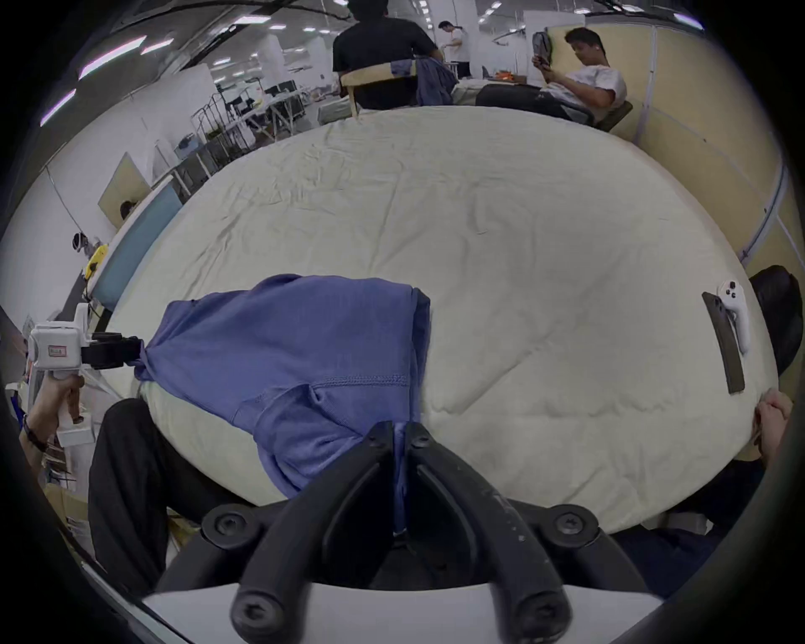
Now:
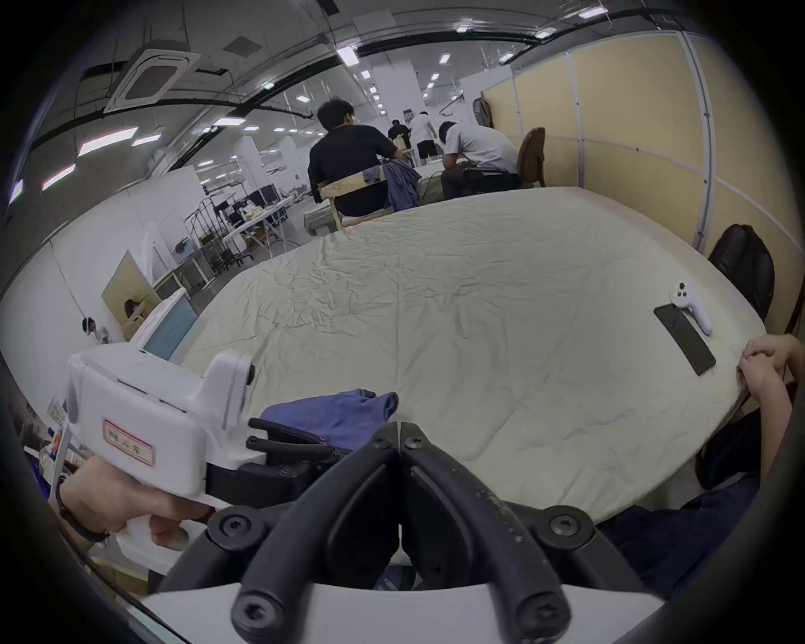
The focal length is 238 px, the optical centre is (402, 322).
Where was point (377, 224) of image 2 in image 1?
[395, 113]
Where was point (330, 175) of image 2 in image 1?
[353, 64]
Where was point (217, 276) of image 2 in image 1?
[220, 169]
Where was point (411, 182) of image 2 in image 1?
[445, 84]
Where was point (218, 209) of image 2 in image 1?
[229, 104]
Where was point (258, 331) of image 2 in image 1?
[232, 211]
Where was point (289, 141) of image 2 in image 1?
[319, 41]
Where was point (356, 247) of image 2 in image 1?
[365, 131]
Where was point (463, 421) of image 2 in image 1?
[452, 347]
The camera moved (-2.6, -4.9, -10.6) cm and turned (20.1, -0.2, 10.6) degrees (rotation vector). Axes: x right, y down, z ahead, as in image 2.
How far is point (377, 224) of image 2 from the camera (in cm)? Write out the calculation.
In image 1: (395, 113)
Lens distortion: too large to triangulate
Estimated depth ≈ 99.1 cm
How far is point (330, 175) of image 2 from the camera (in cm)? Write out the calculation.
In image 1: (353, 64)
Lens distortion: too large to triangulate
Estimated depth ≈ 118.7 cm
